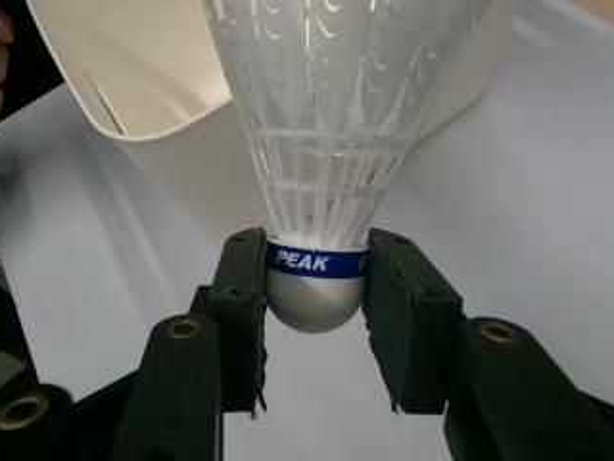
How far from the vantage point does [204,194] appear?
0.214 meters

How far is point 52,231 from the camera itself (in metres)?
0.332

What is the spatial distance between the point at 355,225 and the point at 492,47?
24.0 centimetres

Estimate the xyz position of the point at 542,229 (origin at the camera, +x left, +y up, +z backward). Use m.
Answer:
(-0.150, 0.001, -0.278)

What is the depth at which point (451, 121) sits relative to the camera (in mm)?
322

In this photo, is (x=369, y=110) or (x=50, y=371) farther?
(x=50, y=371)

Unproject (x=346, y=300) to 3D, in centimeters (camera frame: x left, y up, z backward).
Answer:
(-0.8, -1.5, -8.8)

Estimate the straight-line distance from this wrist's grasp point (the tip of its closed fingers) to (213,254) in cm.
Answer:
20.3

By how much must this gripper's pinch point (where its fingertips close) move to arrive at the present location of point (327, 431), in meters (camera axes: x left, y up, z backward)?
(-0.012, -0.111, -0.133)

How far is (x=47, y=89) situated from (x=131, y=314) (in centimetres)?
29.6

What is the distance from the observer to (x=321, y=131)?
2.77 inches

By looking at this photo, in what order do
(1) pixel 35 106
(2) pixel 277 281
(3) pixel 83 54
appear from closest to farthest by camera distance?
(2) pixel 277 281 < (3) pixel 83 54 < (1) pixel 35 106

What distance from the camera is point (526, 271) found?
0.269m

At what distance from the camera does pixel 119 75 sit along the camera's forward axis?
299 millimetres

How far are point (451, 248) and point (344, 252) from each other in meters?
0.217

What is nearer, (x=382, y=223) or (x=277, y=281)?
(x=277, y=281)

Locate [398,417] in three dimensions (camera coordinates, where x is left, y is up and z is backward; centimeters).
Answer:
(-5.2, -10.8, -24.4)

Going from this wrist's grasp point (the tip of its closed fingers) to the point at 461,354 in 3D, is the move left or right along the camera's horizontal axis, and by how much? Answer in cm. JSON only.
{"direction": "right", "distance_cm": 2.4}

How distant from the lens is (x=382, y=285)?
0.084m

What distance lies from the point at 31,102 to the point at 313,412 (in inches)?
15.59

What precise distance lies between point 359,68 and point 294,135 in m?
0.015

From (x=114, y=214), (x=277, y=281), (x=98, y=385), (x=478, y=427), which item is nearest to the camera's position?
(x=478, y=427)

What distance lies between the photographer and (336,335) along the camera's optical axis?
268 millimetres

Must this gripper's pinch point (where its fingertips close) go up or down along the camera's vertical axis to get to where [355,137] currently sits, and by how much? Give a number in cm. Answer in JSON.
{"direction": "up", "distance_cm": 2.2}

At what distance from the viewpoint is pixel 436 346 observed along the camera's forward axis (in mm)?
73

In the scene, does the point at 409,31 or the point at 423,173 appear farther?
the point at 423,173
